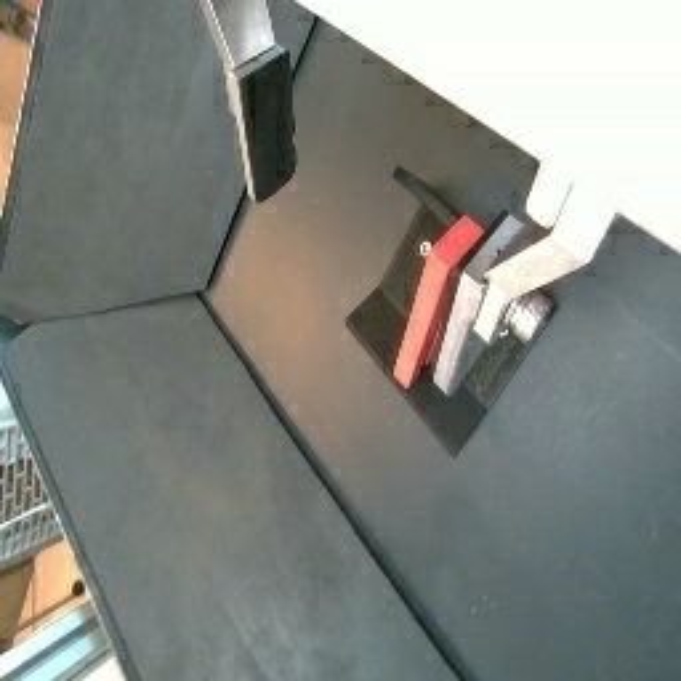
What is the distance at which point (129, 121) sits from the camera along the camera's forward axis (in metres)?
0.403

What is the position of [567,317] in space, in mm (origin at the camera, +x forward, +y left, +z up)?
(296, -169, 12)

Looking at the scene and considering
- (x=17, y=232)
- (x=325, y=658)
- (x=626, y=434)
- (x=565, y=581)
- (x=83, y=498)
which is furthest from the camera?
(x=17, y=232)

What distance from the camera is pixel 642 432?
0.276 m

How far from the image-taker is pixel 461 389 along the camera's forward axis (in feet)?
1.074

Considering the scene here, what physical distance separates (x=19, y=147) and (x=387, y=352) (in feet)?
1.277

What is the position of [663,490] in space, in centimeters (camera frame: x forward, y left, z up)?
(27.2, -21.9, -7.5)

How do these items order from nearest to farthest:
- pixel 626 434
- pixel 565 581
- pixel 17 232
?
pixel 626 434 → pixel 565 581 → pixel 17 232

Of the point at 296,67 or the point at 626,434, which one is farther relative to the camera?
the point at 296,67

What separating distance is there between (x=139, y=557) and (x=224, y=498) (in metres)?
0.085

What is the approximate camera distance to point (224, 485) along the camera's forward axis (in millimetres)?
405

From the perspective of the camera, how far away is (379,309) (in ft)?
1.164

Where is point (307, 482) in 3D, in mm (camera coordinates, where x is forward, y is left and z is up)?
(405, 25, -104)

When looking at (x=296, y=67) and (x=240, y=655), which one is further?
(x=296, y=67)

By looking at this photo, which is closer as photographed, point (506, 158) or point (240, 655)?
point (506, 158)

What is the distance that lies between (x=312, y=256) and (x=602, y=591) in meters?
0.311

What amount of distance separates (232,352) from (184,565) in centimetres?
16.8

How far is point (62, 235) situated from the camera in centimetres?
44.2

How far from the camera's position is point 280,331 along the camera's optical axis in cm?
43.2

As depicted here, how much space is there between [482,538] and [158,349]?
359mm

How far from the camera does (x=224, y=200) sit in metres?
0.441

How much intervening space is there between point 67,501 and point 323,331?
27.8 cm

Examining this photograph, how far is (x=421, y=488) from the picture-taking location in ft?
1.186
